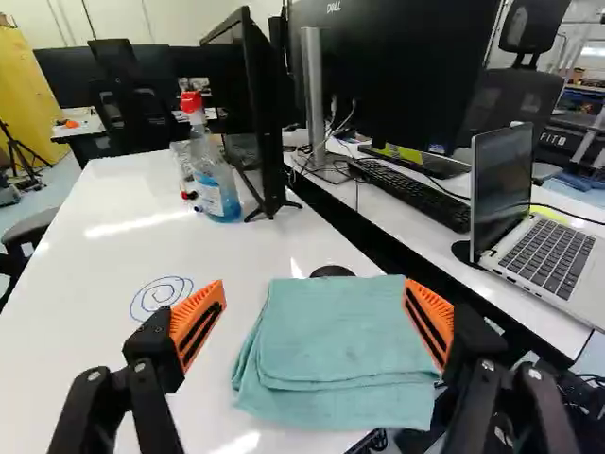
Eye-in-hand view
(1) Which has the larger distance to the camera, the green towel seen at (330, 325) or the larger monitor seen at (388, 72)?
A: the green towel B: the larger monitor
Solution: B: the larger monitor
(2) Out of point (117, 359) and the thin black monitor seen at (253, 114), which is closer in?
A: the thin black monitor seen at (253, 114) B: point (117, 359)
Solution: B: point (117, 359)
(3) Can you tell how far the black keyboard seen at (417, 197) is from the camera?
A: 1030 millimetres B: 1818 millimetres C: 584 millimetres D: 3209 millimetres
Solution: C: 584 millimetres
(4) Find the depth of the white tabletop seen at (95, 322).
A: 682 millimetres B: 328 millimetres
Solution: B: 328 millimetres
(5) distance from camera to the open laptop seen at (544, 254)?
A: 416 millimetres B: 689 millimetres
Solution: A: 416 millimetres
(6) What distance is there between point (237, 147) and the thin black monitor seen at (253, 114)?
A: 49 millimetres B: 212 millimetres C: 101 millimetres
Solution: B: 212 millimetres
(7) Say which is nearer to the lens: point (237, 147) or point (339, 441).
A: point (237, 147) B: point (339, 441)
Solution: B: point (339, 441)
